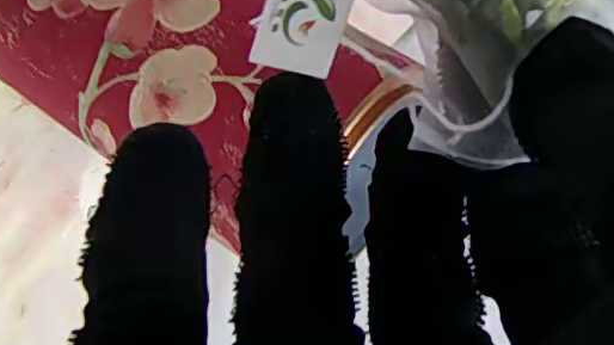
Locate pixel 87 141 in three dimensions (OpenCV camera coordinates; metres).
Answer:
(-0.085, -0.014, 0.277)

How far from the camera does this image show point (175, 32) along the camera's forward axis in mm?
247

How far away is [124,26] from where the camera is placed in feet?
0.832

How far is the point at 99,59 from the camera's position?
0.841ft

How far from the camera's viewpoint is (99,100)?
0.259 m

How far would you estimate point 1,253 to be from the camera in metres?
0.386

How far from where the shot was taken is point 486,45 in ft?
0.304

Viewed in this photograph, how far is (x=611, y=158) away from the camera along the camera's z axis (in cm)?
6.6

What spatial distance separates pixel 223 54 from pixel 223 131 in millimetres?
30

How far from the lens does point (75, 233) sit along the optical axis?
42.5cm

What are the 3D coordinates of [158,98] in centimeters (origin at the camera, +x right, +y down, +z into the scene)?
(-5.2, -2.7, 24.3)

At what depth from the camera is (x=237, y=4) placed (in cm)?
25.0

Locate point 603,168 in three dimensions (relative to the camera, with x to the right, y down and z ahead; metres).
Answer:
(0.032, 0.000, 0.066)
